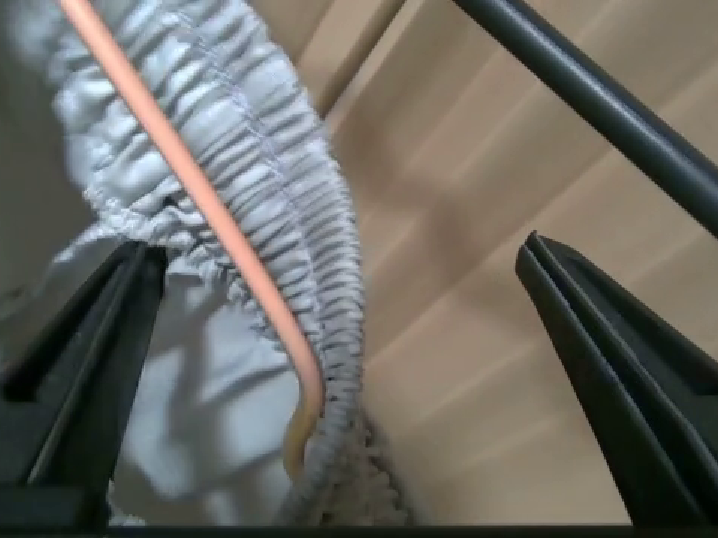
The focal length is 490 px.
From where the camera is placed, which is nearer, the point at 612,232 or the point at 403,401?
the point at 612,232

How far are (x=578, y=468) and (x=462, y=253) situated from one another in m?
0.32

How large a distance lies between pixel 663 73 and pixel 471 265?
26.4 cm

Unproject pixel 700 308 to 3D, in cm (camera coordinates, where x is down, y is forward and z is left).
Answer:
(4.0, 52.7, -34.5)

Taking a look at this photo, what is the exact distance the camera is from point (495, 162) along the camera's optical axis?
0.57 metres

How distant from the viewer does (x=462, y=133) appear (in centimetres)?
58.5

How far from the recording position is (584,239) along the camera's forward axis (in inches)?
22.15

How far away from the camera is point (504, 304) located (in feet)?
2.09

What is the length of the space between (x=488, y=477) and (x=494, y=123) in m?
0.49

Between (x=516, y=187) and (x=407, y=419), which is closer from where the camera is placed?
(x=516, y=187)

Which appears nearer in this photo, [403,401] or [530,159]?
[530,159]

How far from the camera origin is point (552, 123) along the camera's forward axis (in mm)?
524

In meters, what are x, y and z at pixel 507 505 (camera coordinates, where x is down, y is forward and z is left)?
(0.344, 0.726, -0.214)

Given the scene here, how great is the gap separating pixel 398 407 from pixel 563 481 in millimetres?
244

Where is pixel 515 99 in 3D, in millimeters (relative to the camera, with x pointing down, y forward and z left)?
(-183, 544, -167)

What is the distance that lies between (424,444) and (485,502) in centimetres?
11.8

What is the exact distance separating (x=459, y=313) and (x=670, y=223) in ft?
0.82

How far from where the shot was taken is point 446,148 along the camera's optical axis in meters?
0.60

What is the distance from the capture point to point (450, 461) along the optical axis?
2.419 ft

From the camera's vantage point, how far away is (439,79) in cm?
55.0

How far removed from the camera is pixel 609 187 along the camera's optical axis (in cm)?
52.2
